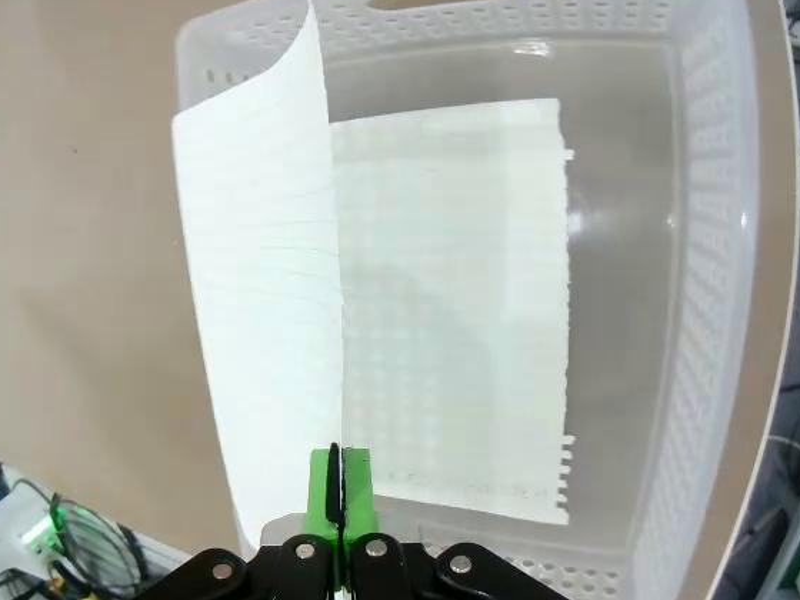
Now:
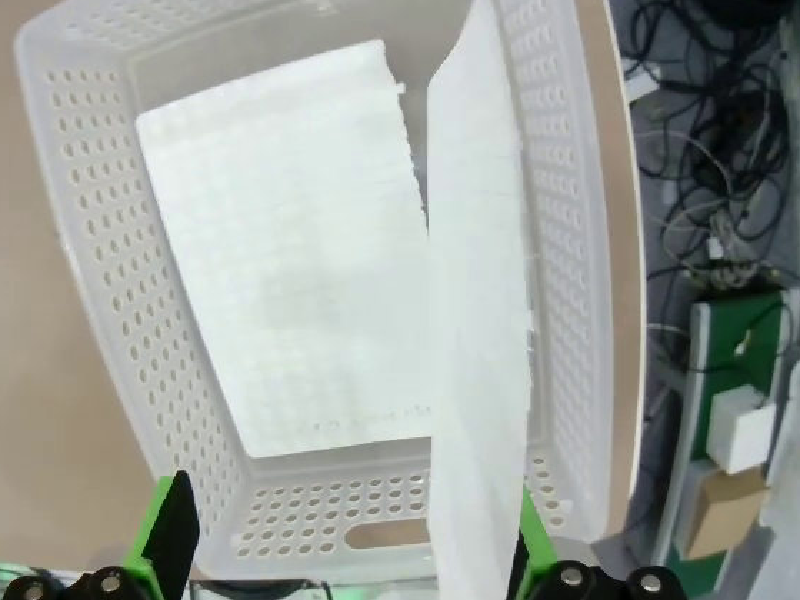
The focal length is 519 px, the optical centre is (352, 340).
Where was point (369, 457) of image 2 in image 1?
[450, 519]
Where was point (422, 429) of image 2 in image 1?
[510, 508]
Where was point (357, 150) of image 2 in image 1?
[511, 213]
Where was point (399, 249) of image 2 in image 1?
[532, 324]
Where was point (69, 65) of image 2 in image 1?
[230, 67]
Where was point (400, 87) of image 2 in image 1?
[569, 154]
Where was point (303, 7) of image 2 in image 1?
[484, 52]
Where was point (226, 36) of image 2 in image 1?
[397, 66]
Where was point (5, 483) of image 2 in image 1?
[101, 435]
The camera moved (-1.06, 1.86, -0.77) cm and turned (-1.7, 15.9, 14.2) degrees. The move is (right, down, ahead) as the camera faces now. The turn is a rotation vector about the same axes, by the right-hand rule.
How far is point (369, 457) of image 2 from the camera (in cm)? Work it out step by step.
Same point in image 1: (450, 519)
Lens distortion: too large to triangulate
Depth by eye ≈ 30.5 cm
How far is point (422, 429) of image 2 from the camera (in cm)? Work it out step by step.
Same point in image 1: (510, 508)
Lens distortion: too large to triangulate
Depth by eye ≈ 29.2 cm
